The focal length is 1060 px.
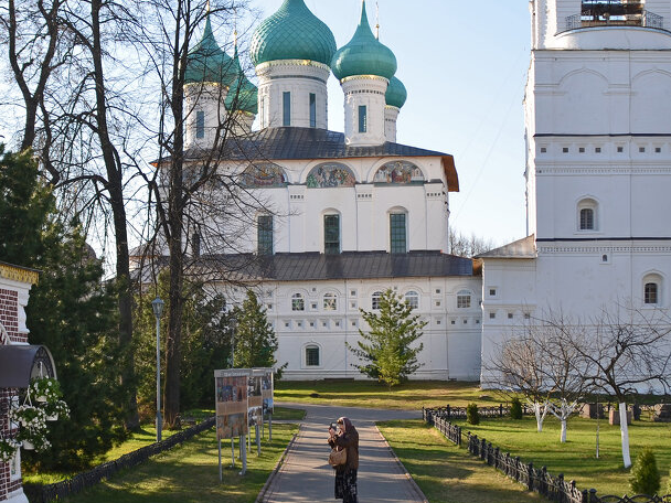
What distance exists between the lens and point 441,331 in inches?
2033

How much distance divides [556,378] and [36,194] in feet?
40.5

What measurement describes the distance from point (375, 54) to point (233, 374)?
1473 inches

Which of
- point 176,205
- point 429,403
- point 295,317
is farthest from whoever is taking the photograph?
point 295,317

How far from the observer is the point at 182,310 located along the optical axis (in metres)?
28.5

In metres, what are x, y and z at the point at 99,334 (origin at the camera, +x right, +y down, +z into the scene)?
(-4.35, 1.54, 19.66)

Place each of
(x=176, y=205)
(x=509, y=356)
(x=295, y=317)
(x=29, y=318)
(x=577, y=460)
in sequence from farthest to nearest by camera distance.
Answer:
(x=295, y=317) > (x=509, y=356) > (x=176, y=205) > (x=577, y=460) > (x=29, y=318)

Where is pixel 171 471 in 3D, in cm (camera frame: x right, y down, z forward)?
(-302, 406, 1964)

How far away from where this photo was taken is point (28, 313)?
16.6 m

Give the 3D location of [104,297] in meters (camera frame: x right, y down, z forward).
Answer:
(-4.09, 0.81, 18.84)

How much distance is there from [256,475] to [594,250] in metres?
25.5

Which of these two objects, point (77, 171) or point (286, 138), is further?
point (286, 138)

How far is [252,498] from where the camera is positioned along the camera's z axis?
16595mm

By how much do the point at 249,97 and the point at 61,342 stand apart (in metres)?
21.5

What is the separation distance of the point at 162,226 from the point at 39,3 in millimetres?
5789

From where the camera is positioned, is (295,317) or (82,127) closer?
(82,127)

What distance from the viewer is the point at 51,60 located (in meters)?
23.2

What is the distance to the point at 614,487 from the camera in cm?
1683

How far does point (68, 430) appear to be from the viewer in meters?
17.4

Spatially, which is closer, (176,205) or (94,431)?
(94,431)

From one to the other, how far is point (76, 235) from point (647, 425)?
18012 mm

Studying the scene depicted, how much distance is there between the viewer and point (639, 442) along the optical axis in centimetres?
2411

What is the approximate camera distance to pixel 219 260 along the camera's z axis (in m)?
27.6
